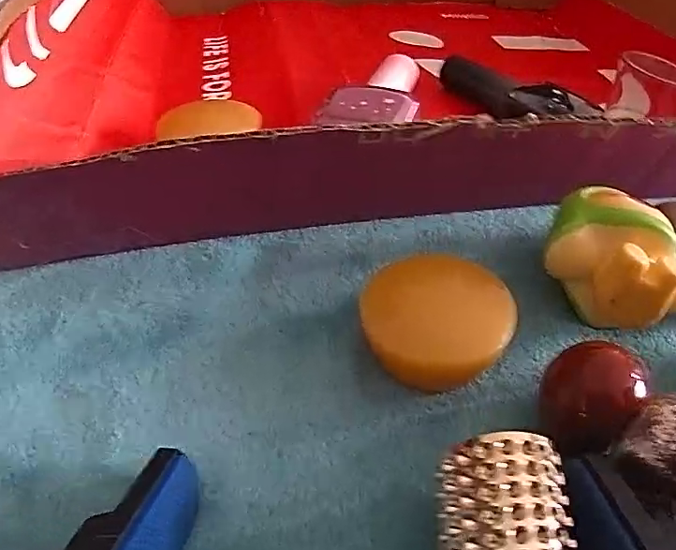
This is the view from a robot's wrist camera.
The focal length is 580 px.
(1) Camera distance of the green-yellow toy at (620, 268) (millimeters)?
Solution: 132 mm or so.
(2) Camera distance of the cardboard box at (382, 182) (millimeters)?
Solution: 169 mm or so.
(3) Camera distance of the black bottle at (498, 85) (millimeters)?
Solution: 231 mm or so.
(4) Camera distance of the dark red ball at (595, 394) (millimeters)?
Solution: 112 mm or so.
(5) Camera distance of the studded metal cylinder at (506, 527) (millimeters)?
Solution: 86 mm or so.
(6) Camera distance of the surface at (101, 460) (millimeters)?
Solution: 119 mm or so.
